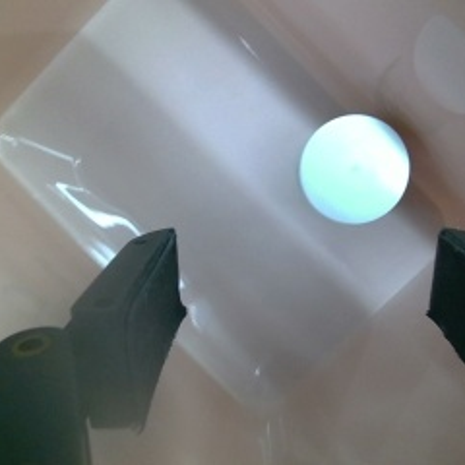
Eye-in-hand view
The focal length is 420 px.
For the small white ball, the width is 4 cm.
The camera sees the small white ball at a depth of 15 cm.
